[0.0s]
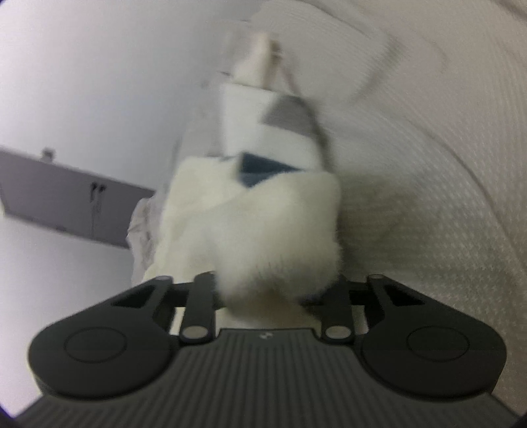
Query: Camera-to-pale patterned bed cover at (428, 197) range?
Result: I'd say 12.7 cm.
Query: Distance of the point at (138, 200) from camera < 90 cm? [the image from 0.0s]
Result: no
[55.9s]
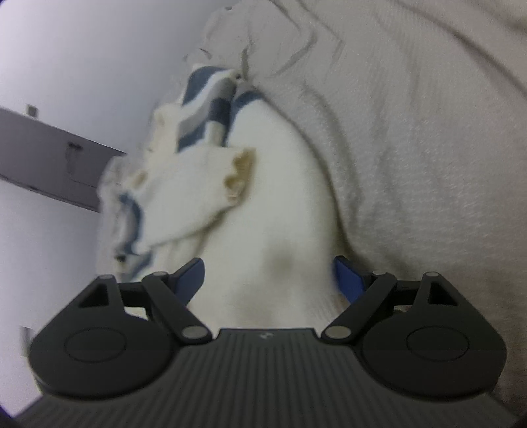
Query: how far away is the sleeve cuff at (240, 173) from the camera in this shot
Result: 26.1 cm, roughly.
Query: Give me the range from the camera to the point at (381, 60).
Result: It's roughly 19.6 cm from the lens.
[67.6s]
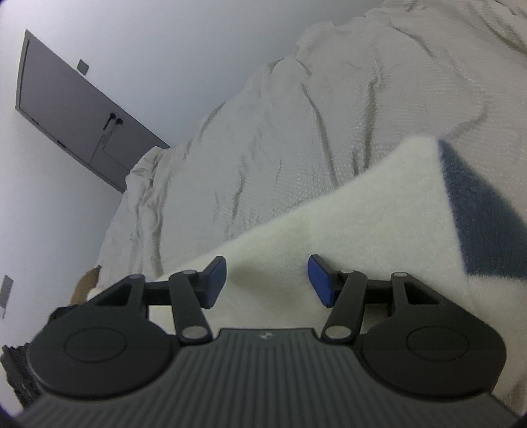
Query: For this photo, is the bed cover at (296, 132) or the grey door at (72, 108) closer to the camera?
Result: The bed cover is closer.
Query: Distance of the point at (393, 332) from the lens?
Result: Looks like 5.2 cm.
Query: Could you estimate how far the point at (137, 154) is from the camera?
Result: I'd say 160.7 cm.
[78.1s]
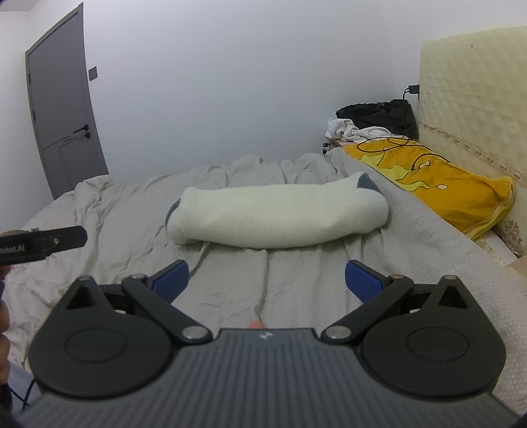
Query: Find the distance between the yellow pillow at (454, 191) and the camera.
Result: 38.4 cm from the camera.
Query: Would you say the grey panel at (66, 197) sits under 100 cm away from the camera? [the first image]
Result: no
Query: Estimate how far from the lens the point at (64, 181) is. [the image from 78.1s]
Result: Roughly 164.3 cm.
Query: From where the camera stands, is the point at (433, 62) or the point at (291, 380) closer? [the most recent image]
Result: Going with the point at (291, 380).
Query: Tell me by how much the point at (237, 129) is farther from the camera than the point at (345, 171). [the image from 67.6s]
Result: Around 27.5 cm, I think.
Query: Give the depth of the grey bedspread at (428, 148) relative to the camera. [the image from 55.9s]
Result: 14.9 cm or so.
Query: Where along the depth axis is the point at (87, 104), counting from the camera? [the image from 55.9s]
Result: That's 109.4 cm.
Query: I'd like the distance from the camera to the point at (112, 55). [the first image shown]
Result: I'd estimate 79.4 cm.
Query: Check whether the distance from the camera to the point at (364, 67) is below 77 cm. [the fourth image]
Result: no
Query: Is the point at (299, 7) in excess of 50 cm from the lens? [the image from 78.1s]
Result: yes
